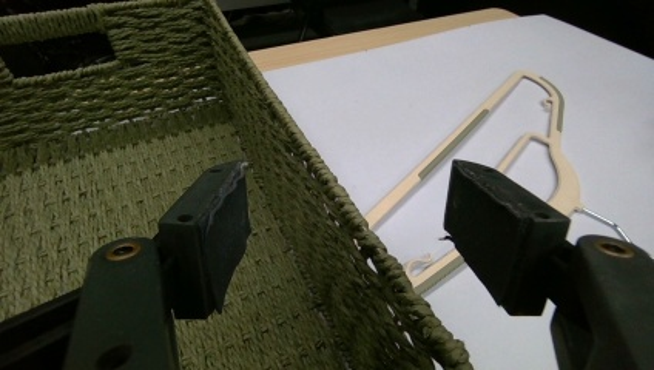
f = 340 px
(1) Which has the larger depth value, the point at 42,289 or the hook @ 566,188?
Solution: The hook @ 566,188 lies farther out.
